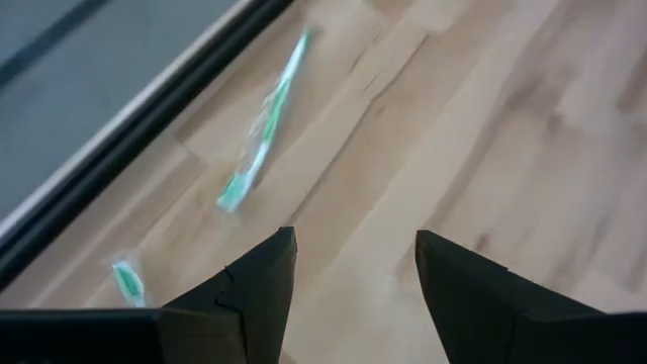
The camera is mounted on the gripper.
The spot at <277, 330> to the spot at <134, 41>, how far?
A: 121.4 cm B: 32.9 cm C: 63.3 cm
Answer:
B
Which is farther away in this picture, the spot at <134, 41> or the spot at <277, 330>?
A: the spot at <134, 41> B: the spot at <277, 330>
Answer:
A
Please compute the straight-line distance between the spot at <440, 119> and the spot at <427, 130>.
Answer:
1.8 cm.
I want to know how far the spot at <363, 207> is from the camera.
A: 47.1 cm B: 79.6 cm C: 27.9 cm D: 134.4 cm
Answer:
C
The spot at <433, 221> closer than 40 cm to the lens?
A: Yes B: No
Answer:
A
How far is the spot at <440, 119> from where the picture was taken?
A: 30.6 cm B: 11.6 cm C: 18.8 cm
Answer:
A
